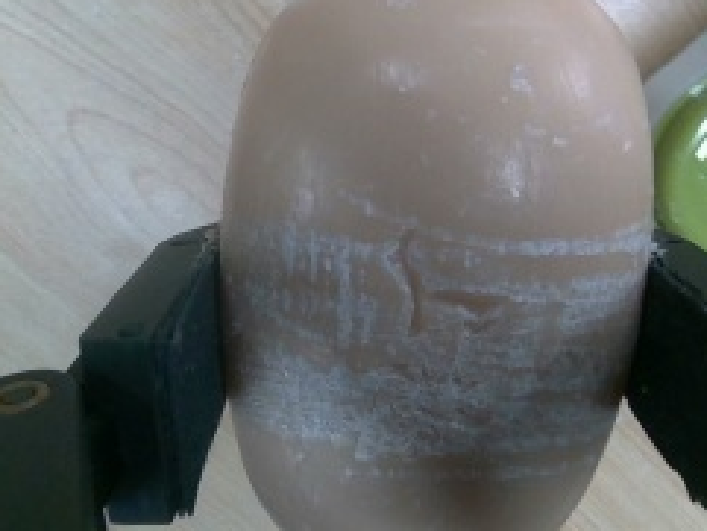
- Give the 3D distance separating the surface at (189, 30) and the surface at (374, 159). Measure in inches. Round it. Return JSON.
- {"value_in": 5}
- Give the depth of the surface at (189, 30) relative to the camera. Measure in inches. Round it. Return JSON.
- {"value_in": 6}
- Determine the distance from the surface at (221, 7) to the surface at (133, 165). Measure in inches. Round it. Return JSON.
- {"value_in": 2}
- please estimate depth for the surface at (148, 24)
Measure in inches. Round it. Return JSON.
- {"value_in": 6}
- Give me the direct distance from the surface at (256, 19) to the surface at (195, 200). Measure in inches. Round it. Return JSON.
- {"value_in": 2}
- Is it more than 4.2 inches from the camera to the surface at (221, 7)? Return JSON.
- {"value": true}
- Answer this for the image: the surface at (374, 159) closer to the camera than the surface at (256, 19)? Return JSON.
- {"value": true}
